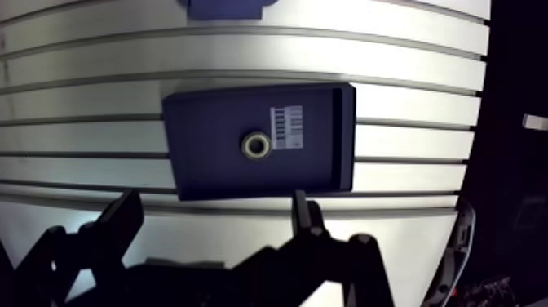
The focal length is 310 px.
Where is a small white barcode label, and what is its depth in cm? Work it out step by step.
Position in the image: (286, 115)
Edges: (286, 106), (287, 149)
Span in the image = √((287 - 286)² + (149 - 106)²) = 43 px
True span ≈ 5.0 cm
Depth = focal length · true span / span in the image = 310 · 5.0 / 43 = 36.0 cm
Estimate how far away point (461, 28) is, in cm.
31.6
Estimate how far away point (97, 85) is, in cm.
33.7
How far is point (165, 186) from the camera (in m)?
0.392
